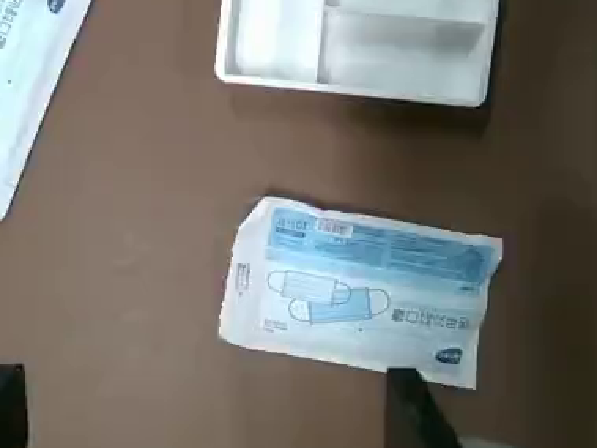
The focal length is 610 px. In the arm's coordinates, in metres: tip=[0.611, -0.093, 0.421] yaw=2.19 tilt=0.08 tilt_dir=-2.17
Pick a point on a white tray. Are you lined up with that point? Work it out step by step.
White tray: at (353, 10)
Spot straight below the gripper: (252, 209)
Error right in the image ≈ 0.091 m
Error up in the image ≈ 0.177 m
Image right, in the arm's axes = (cos(yaw), sin(yaw)) = (cos(2.19), sin(2.19)) = (-0.580, 0.814)
Image up, in the arm's axes = (-sin(yaw), cos(yaw)) = (-0.814, -0.580)
Move = error right · image right + error up · image up = 0.091 · (-0.580, 0.814) + 0.177 · (-0.814, -0.580) = (-0.197, -0.029) m
Goal = tip + move = (0.611, -0.093) + (-0.197, -0.029) = (0.414, -0.122) m
Length of the move = √((-0.197)² + (-0.029)²) = 0.199 m
Lined up (within 0.02 m)? 0.199 ≥ 0.02, so no
